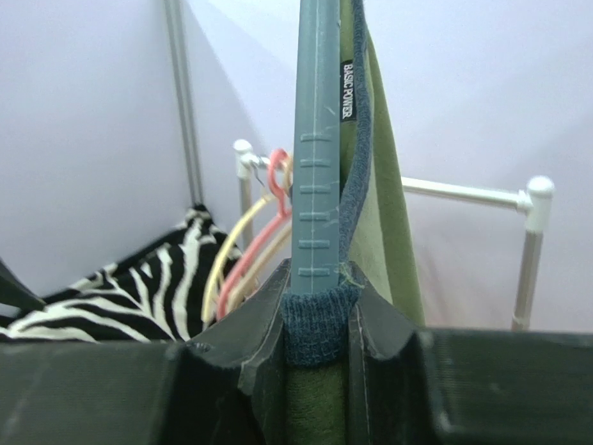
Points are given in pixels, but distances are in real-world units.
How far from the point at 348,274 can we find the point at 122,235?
1037mm

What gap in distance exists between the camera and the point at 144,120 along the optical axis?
1028mm

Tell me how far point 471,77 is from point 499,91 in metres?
0.054

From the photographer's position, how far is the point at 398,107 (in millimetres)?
788

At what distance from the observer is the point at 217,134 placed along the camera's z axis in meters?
1.094

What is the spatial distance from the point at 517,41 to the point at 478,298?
0.482 m

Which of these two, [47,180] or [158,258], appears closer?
[47,180]

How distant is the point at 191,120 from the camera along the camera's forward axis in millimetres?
1125

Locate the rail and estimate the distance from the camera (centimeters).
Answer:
(461,189), 54.2 centimeters

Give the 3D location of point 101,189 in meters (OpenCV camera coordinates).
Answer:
(-0.454, -0.078, 0.984)

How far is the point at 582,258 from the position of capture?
685mm

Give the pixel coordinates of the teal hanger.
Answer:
(317,136)

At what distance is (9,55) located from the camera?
2.570ft

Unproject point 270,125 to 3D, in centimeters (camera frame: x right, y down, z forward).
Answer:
(-6.1, -23.0, 98.6)

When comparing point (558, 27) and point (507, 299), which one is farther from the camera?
point (507, 299)

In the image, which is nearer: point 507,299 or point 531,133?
point 531,133

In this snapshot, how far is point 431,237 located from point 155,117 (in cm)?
73.0

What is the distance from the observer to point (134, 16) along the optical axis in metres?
0.945

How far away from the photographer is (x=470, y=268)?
81.2 centimetres
